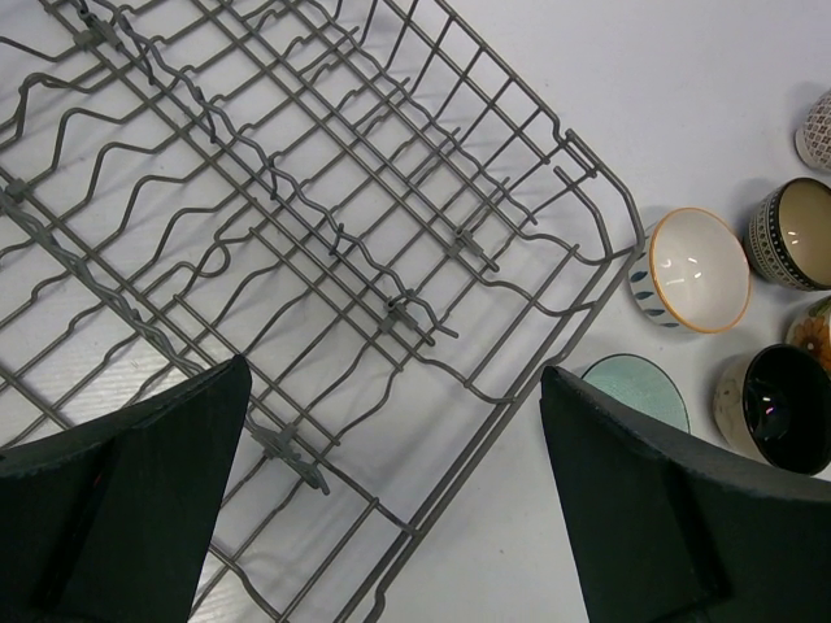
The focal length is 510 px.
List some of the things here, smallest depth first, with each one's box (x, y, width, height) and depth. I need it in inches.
1. gray dish rack: [0, 0, 643, 622], 15.8 in
2. light green bowl: [583, 354, 106, 78], 16.1 in
3. brown floral cup: [786, 296, 45, 78], 19.0 in
4. white bowl: [628, 208, 122, 126], 19.1 in
5. dark patterned bowl: [744, 178, 87, 113], 21.1 in

